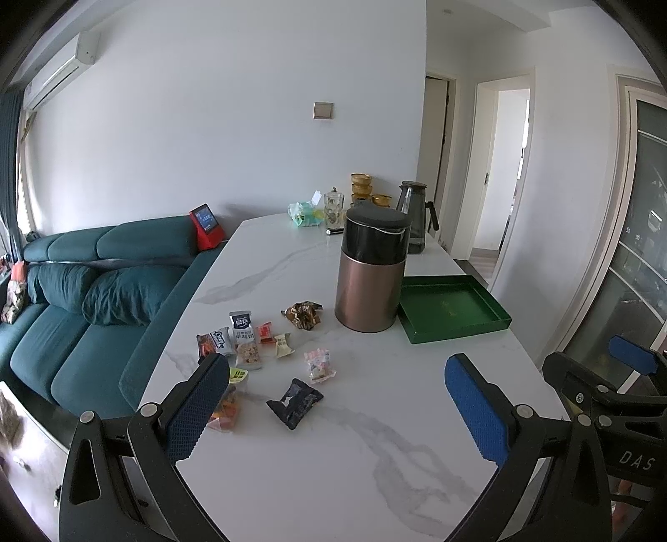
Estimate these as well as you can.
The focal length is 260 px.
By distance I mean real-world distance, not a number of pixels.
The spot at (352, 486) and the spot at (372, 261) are 37.1 cm apart.
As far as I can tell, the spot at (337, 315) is 56.7 cm from the camera.
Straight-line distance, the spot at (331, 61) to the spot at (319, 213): 73.8 cm.
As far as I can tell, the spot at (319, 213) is 101.7 cm from the camera.
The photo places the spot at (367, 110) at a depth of 98.0 cm.
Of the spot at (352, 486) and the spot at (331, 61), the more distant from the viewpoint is the spot at (331, 61).
